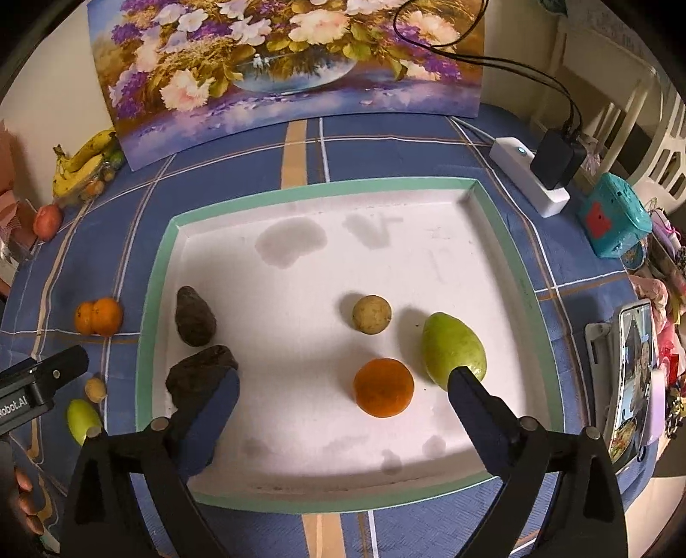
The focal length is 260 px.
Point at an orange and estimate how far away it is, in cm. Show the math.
Location: (384, 384)
Opposite edges: (354, 393), (413, 382)
Apparent span = sqrt((413 - 354)^2 + (393 - 382)^2) = 60 px
Actual span: about 3.3 cm
Distance from the camera = focal length * actual span / apparent span = 260 * 3.3 / 60 = 14.3 cm
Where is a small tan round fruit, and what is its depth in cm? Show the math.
Location: (372, 310)
Opposite edges: (362, 332), (380, 297)
Apparent span = sqrt((380 - 362)^2 + (332 - 297)^2) = 39 px
Actual span: about 2.5 cm
Distance from the camera = focal length * actual span / apparent span = 260 * 2.5 / 39 = 16.7 cm
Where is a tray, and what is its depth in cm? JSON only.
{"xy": [282, 264], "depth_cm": 20.5}
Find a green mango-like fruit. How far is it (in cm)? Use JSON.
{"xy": [451, 345], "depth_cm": 13.8}
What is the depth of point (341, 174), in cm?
24.1
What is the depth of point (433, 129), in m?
0.29
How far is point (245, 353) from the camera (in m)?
0.17
